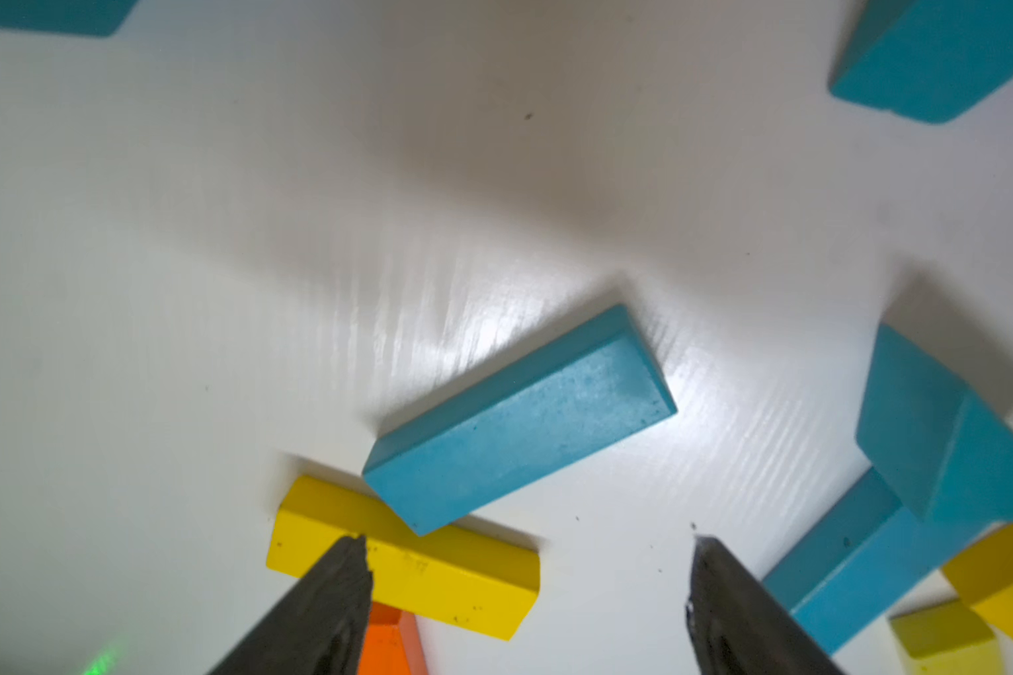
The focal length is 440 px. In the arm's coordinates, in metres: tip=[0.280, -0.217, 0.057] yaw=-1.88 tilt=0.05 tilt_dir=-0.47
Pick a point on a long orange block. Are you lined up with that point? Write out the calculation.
Long orange block: pixel (387, 662)
Where the gripper would land: (528, 453)
Error right in the picture ≈ -0.054 m
Error up in the picture ≈ -0.100 m
Picture right, in the arm's axes = (cos(yaw), sin(yaw)) = (cos(-1.88), sin(-1.88)) = (-0.304, -0.953)
Picture up, in the arm's axes = (-sin(yaw), cos(yaw)) = (0.953, -0.304)
Move = error right × picture right + error up × picture up = -0.054 × (-0.304, -0.953) + (-0.100) × (0.953, -0.304) = (-0.079, 0.082) m
Goal = tip + move = (0.280, -0.217) + (-0.079, 0.082) = (0.201, -0.135) m
Length of the move = √((-0.079)² + 0.082²) = 0.114 m
Lined up (within 0.02 m)? 0.114 ≥ 0.02, so no
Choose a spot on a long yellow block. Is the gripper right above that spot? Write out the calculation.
Long yellow block: pixel (453, 576)
Where the gripper would land: (528, 453)
Error right in the picture ≈ -0.025 m
Error up in the picture ≈ -0.052 m
Picture right, in the arm's axes = (cos(yaw), sin(yaw)) = (cos(-1.88), sin(-1.88)) = (-0.304, -0.953)
Picture up, in the arm's axes = (-sin(yaw), cos(yaw)) = (0.953, -0.304)
Move = error right × picture right + error up × picture up = -0.025 × (-0.304, -0.953) + (-0.052) × (0.953, -0.304) = (-0.042, 0.040) m
Goal = tip + move = (0.280, -0.217) + (-0.042, 0.040) = (0.238, -0.177) m
Length of the move = √((-0.042)² + 0.040²) = 0.058 m
Lined up (within 0.02 m)? 0.058 ≥ 0.02, so no
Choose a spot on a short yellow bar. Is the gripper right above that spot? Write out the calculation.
Short yellow bar: pixel (947, 642)
Where the gripper would land: (528, 453)
Error right in the picture ≈ 0.152 m
Error up in the picture ≈ -0.085 m
Picture right, in the arm's axes = (cos(yaw), sin(yaw)) = (cos(-1.88), sin(-1.88)) = (-0.304, -0.953)
Picture up, in the arm's axes = (-sin(yaw), cos(yaw)) = (0.953, -0.304)
Move = error right × picture right + error up × picture up = 0.152 × (-0.304, -0.953) + (-0.085) × (0.953, -0.304) = (-0.127, -0.119) m
Goal = tip + move = (0.280, -0.217) + (-0.127, -0.119) = (0.153, -0.336) m
Length of the move = √((-0.127)² + (-0.119)²) = 0.174 m
Lined up (within 0.02 m)? 0.174 ≥ 0.02, so no
